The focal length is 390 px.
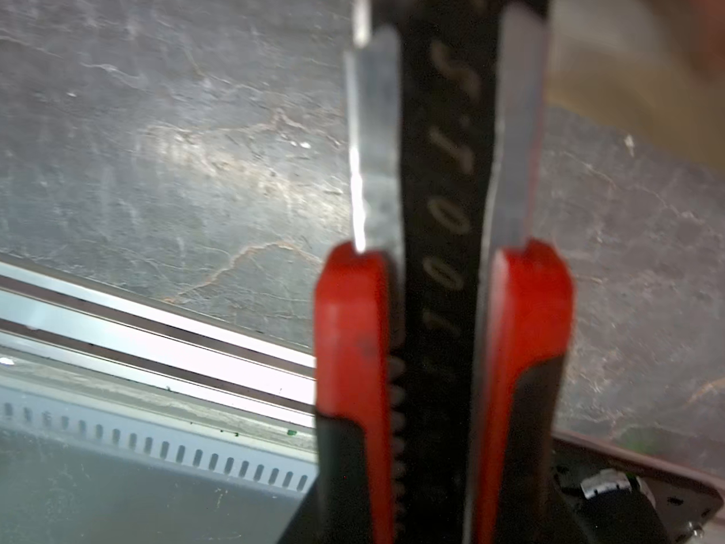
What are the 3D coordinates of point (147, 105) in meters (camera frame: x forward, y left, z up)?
(0.203, 0.102, 0.077)

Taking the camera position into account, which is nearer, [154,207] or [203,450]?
[154,207]

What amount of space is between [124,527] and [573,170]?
1.351 feet

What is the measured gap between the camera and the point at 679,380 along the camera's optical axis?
0.820ft

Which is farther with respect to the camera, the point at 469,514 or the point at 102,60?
the point at 102,60

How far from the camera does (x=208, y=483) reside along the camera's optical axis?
327 millimetres

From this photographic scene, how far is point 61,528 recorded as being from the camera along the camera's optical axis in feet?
1.18

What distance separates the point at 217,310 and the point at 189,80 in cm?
12.2

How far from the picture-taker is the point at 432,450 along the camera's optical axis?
0.06 metres

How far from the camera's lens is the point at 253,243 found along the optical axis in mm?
232

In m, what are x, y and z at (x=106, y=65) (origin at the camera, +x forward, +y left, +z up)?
(0.197, 0.117, 0.091)

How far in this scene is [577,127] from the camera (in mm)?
182

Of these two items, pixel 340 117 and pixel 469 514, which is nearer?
pixel 469 514

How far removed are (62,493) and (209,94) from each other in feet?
1.01

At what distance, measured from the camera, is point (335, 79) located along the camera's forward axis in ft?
0.61

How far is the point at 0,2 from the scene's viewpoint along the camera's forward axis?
190 millimetres

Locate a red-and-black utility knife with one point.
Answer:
(444,263)

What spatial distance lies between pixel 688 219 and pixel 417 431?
231mm
